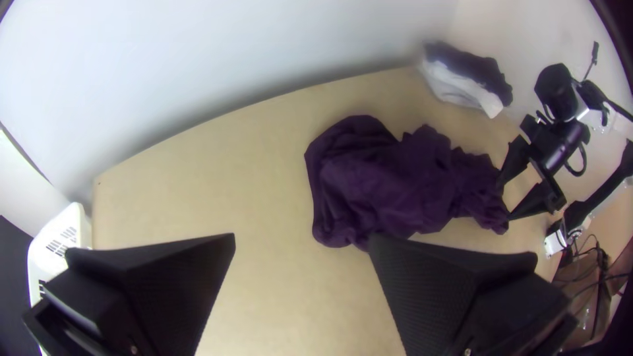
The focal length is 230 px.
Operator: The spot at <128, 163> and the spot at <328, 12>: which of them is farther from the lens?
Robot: spot at <328, 12>
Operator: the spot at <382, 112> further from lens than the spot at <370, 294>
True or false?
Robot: true
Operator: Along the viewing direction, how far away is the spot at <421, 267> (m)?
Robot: 0.064
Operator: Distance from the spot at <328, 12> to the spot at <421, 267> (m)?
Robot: 0.718
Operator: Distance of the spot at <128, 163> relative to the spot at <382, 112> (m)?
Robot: 0.593
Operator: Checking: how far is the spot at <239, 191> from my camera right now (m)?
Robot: 0.371
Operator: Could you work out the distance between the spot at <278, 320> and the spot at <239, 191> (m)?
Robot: 0.215
